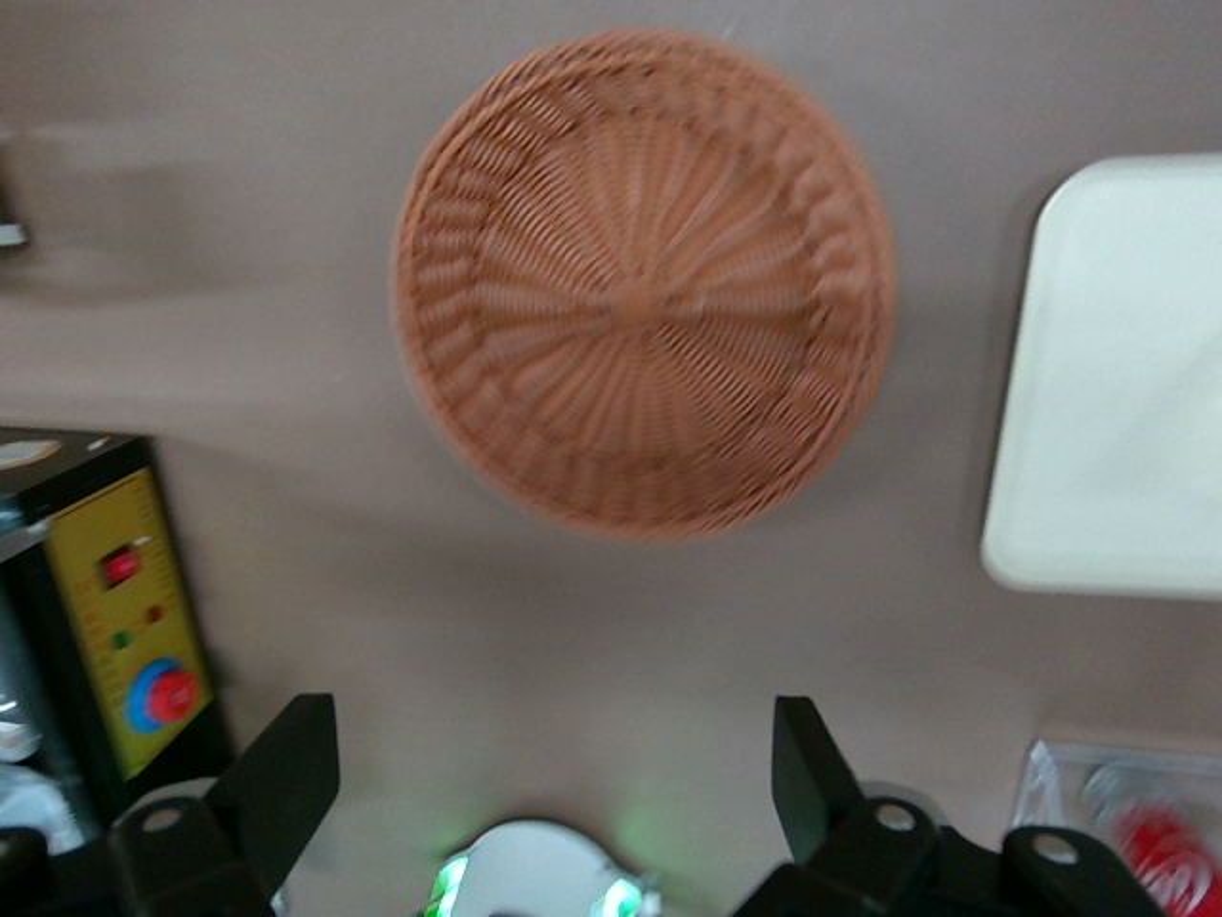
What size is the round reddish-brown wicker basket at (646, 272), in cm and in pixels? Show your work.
True span: about 28.7 cm
Edges: (584, 525), (705, 39)
Span in pixels = sqrt((705 - 584)^2 + (525 - 39)^2) = 501 px
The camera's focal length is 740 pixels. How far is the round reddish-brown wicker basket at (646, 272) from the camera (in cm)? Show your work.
Distance from the camera = focal length * true span / span in pixels = 740 * 28.7 / 501 = 42.4 cm
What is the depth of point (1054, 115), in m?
0.403
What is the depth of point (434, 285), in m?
0.459
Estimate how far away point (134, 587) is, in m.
0.571
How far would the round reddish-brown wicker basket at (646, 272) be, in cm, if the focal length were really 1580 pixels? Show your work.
Distance from the camera = focal length * true span / span in pixels = 1580 * 28.7 / 501 = 90.5 cm
